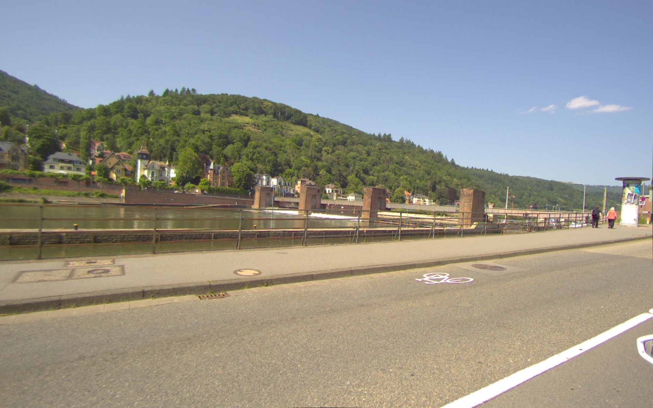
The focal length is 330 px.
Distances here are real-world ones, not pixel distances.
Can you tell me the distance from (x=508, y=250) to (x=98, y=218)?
11.7 meters

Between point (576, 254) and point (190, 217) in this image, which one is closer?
point (190, 217)

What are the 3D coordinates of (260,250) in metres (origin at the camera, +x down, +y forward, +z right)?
(1.08, 8.44, -1.73)

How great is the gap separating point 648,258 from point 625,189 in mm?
26427

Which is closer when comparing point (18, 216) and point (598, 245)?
point (18, 216)

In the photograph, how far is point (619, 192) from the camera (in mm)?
31057

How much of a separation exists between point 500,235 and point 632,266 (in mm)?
5874

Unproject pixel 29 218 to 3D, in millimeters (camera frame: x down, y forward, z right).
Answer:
(218, 6422, -5746)

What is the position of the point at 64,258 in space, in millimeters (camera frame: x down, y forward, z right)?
(977, 6482, -5127)

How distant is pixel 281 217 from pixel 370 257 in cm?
278

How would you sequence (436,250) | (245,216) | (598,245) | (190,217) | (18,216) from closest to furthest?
(18,216) < (190,217) < (245,216) < (436,250) < (598,245)

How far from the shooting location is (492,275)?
7.45 meters

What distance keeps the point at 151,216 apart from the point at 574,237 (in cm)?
1779

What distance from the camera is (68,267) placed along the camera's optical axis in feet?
19.8

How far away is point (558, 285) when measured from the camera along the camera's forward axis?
677 centimetres

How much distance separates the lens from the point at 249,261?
7.25 meters

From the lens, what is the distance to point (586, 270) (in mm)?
8348

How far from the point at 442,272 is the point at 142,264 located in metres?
6.47

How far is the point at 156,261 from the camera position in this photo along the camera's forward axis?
22.2 ft

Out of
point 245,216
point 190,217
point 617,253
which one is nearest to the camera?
point 190,217

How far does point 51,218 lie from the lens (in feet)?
21.7

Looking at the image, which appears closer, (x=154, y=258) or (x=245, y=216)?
(x=154, y=258)

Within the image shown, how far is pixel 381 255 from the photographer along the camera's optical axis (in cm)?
883
